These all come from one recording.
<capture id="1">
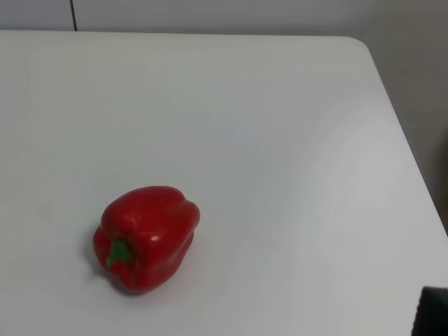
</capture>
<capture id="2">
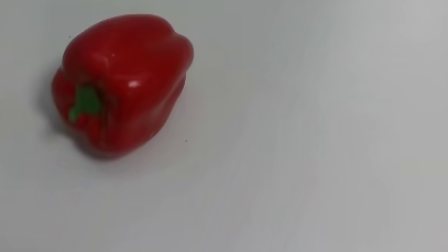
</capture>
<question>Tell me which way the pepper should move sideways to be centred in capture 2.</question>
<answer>Right</answer>
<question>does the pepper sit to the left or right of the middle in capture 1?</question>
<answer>Left</answer>
